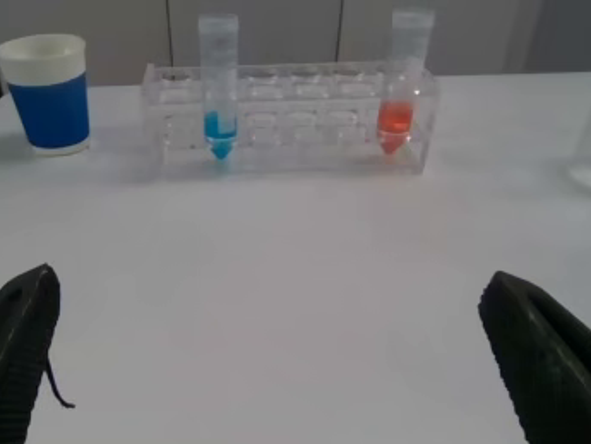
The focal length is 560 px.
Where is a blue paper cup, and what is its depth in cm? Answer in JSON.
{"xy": [43, 62], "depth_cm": 45.9}
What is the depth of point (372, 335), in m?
0.325
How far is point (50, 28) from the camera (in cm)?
118.6
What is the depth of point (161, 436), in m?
0.274
